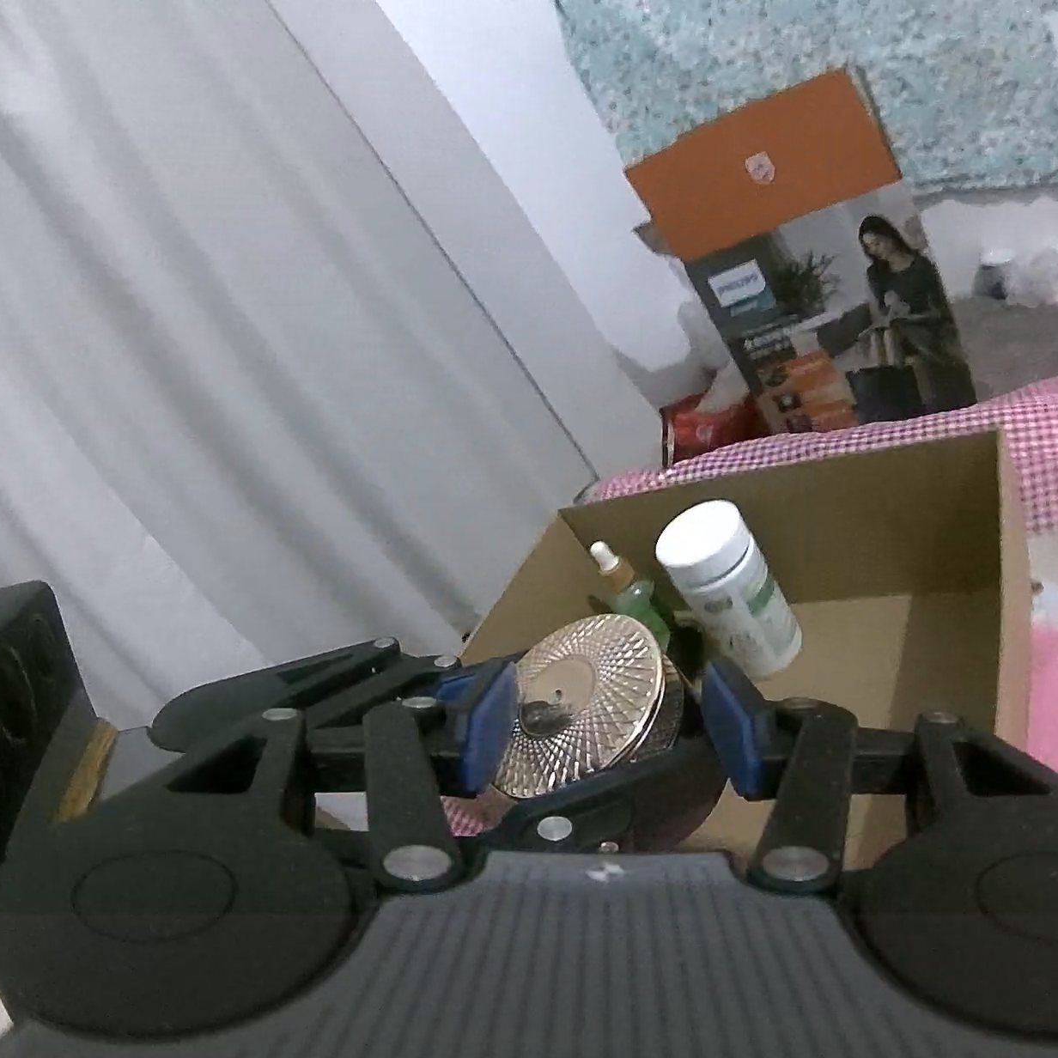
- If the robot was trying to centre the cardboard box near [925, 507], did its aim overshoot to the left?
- Yes.
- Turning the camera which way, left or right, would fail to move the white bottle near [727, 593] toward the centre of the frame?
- Left.
